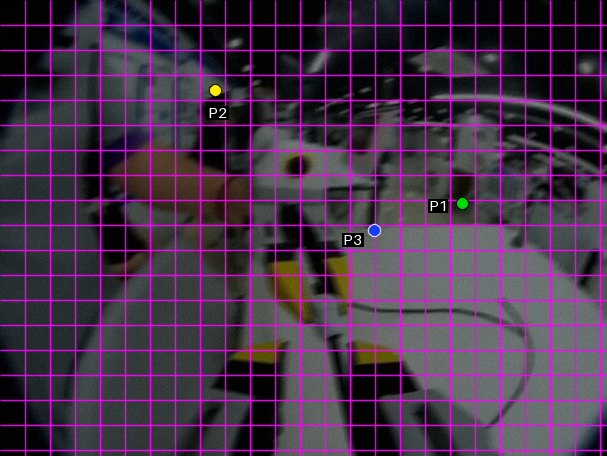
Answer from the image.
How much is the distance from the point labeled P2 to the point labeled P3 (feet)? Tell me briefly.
~11.5 feet
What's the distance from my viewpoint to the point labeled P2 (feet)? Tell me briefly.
Looks like 9.0 feet.
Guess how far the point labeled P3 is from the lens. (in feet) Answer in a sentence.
I'd say 2.1 feet.
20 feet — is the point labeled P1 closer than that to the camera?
yes
